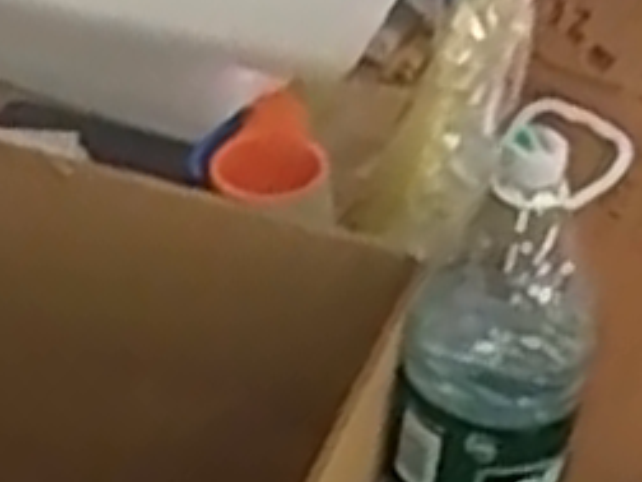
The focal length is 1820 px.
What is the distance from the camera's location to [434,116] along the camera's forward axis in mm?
1288

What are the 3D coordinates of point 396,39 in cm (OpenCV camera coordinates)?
(5.6, -15.0, 137.3)

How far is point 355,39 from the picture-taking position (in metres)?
1.372

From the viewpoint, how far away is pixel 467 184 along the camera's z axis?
1201mm

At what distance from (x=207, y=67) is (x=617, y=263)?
35.7 centimetres

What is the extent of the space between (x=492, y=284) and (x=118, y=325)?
0.261 m

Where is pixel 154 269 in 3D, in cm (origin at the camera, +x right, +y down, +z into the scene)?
(-10.0, 1.7, 108.9)

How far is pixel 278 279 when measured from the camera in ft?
3.390

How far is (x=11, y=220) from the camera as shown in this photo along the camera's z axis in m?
1.132

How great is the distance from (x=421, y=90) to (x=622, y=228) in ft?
1.100

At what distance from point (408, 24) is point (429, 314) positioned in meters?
0.464

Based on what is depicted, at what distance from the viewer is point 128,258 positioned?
3.595 ft

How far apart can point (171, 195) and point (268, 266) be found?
2.92 inches

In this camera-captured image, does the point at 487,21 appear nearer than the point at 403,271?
No

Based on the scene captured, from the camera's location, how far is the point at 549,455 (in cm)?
96.2

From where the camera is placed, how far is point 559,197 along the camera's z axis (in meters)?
0.907

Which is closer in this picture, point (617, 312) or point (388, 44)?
point (617, 312)

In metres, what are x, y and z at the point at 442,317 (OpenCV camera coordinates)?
(0.065, 0.041, 0.980)

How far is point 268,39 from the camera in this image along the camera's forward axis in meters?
1.412

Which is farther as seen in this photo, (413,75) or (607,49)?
(413,75)

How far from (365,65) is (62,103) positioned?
23.2cm
